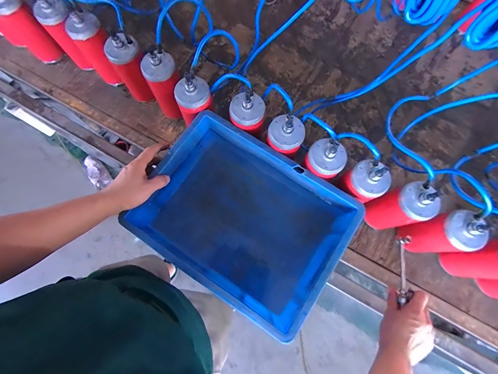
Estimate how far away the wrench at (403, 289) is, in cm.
54.6
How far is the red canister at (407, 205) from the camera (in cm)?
53.6
